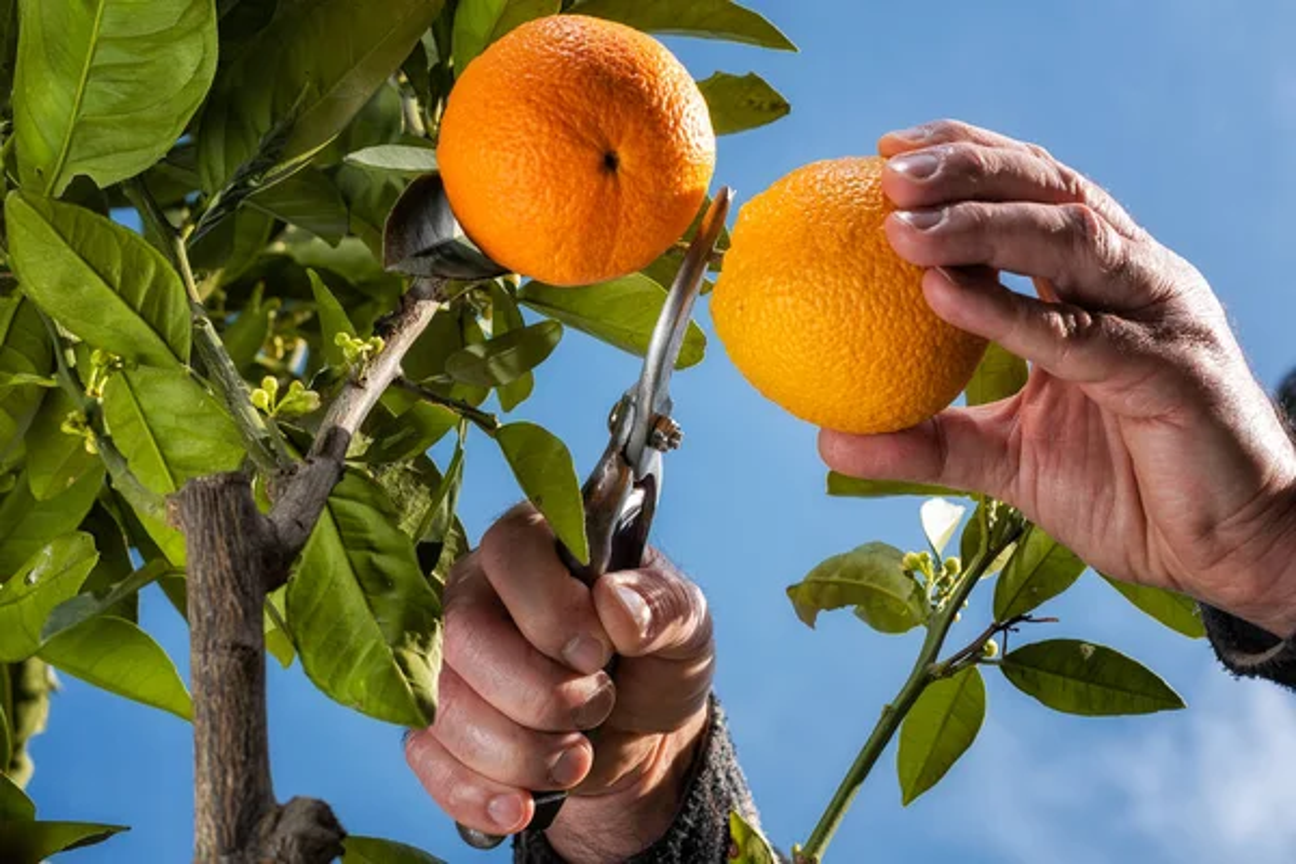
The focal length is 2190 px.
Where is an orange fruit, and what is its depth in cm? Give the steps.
Position in the image: (834, 307)
Opposite edges: (763, 193), (910, 424)
Apparent size = √((910 - 763)² + (424 - 193)²) = 274 px
True size ≈ 8.1 cm
Distance from the camera = focal length × true size / apparent size = 2190 × 8.1 / 274 = 64.7 cm
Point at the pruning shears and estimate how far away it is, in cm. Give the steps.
Position in the image: (627, 422)
Opposite edges: (433, 176), (556, 817)
Apparent size = √((556 - 433)² + (817 - 176)²) = 653 px
True size ≈ 21.5 cm
Distance from the camera = focal length × true size / apparent size = 2190 × 21.5 / 653 = 72.1 cm
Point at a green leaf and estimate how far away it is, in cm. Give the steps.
Position in the image: (366, 610)
Opposite edges: (342, 478), (392, 722)
Apparent size = √((392 - 342)² + (722 - 478)²) = 249 px
True size ≈ 7.4 cm
Distance from the camera = focal length × true size / apparent size = 2190 × 7.4 / 249 = 65.1 cm
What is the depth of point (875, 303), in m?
0.646
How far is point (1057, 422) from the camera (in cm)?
84.7
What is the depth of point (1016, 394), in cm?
86.3
